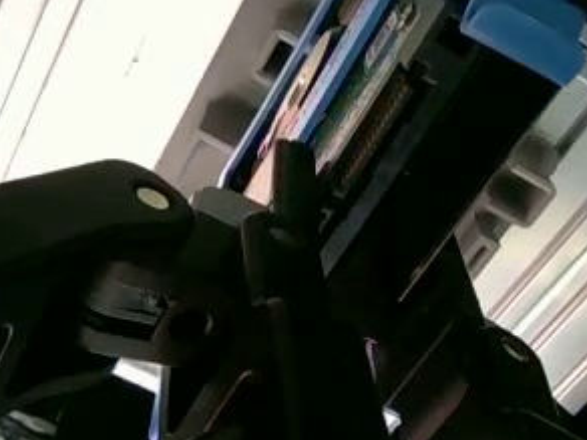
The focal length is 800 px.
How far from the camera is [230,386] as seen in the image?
99mm

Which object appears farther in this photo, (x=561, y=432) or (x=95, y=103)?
(x=95, y=103)

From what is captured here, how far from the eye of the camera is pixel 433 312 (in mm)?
135

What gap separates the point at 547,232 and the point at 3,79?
13.55 inches

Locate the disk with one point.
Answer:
(362, 105)

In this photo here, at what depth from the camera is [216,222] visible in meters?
0.12

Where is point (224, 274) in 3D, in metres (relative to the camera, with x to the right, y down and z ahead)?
(-0.010, 0.008, 0.112)

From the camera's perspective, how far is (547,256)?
511 mm

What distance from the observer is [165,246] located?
0.11m

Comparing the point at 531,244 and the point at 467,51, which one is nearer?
the point at 467,51

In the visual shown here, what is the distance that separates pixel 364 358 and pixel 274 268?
0.067 feet

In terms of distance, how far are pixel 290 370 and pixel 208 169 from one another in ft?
1.30

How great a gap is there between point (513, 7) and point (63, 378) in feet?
0.28

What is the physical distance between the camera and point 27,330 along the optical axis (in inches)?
3.82

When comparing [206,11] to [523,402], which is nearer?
[523,402]

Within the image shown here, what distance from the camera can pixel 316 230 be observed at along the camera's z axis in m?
0.12

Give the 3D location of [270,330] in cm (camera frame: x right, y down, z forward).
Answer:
(-0.3, 1.3, 9.3)

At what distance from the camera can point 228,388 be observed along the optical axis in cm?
9.9
